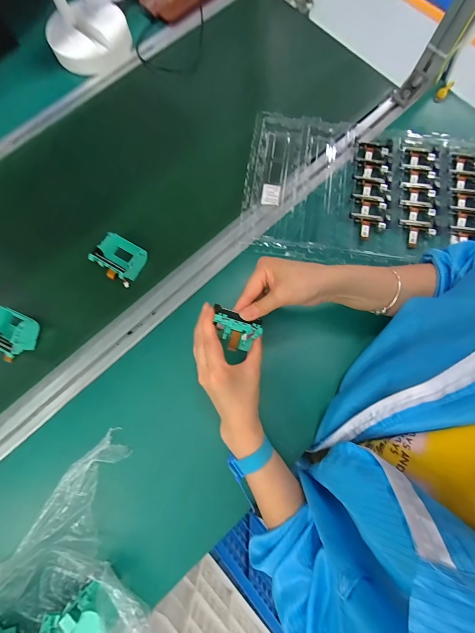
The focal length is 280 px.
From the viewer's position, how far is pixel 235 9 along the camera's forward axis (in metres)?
0.639

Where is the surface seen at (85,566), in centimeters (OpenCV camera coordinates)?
(-21.2, 34.8, 38.9)

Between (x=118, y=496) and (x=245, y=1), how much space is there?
40.11 inches

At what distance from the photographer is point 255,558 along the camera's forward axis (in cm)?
34.8

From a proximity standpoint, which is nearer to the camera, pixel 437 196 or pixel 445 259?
pixel 445 259

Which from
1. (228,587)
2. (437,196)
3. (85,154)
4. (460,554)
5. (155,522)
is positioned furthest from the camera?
(228,587)

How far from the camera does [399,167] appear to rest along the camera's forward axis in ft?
1.673

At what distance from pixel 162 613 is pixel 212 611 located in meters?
0.152

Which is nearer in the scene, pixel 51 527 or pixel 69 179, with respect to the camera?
pixel 51 527

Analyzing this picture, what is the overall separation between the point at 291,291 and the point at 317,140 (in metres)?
0.379

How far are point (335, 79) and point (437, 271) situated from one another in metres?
0.626

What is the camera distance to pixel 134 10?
600 millimetres

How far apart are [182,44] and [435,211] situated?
0.585 meters

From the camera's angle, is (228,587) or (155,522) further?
(228,587)

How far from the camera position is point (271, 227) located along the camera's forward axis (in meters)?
0.496

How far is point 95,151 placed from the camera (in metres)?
0.561

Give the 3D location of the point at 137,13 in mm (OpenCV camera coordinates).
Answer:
(-214, -648, 598)

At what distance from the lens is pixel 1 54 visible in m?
0.642

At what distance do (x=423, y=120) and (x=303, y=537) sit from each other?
2.349 ft

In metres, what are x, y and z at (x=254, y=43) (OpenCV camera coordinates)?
(0.042, -0.678, 0.695)

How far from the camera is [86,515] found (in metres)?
0.398

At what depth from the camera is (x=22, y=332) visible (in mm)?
428

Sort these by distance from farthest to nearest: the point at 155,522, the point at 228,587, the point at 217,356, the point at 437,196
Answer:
the point at 228,587 > the point at 437,196 > the point at 155,522 > the point at 217,356
